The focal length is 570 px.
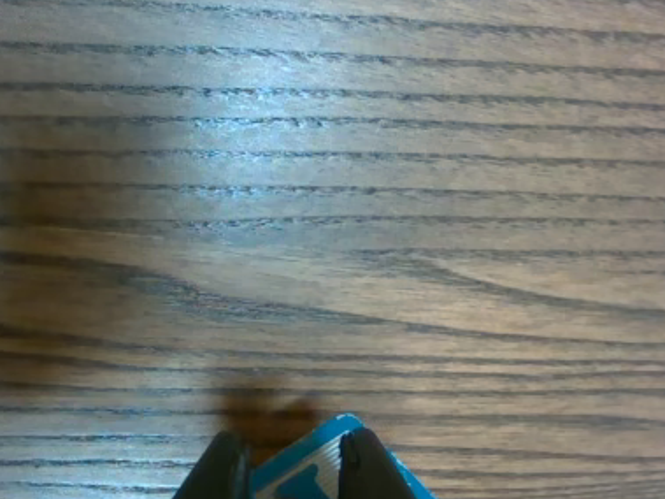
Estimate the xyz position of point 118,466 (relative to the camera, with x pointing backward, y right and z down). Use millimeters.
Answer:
(-114, -44, 45)

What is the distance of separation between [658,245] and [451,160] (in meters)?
0.067

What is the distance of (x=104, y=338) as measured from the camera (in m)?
0.109

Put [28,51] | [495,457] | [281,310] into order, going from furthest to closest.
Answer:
[495,457], [281,310], [28,51]

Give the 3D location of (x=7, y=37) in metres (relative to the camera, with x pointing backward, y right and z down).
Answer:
(-0.097, -0.058, -0.038)

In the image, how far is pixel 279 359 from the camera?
0.403 ft

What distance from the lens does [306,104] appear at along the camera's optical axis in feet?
0.386

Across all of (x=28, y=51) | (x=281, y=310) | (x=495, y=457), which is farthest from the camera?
(x=495, y=457)

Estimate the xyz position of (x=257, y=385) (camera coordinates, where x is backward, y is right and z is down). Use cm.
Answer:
(-12.2, -1.7, 2.9)

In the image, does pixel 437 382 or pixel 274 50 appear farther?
pixel 437 382

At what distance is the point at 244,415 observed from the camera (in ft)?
0.400

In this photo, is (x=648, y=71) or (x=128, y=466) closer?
(x=128, y=466)

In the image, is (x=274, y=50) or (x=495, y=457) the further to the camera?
(x=495, y=457)

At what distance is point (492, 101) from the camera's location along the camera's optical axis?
13.3 cm

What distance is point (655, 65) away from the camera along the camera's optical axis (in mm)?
148

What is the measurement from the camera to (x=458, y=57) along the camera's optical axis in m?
0.129

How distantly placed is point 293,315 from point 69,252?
0.047 meters

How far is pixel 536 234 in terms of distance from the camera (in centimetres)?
14.2

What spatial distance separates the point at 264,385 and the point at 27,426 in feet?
0.157

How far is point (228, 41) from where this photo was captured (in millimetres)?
111

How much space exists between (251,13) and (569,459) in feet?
0.447

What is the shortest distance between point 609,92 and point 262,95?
0.087m
